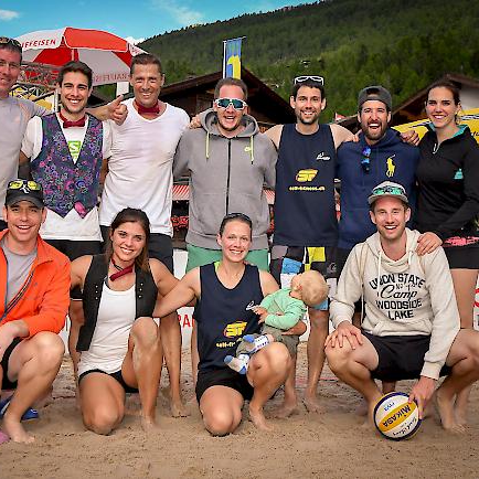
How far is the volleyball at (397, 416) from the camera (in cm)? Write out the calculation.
Endpoints: (397, 391), (397, 440)
True size ≈ 28.9 cm
Apparent size = 440 - 391 = 49 px
Focal length ≈ 640 px
Depth = focal length × true size / apparent size = 640 × 28.9 / 49 = 377.5 cm
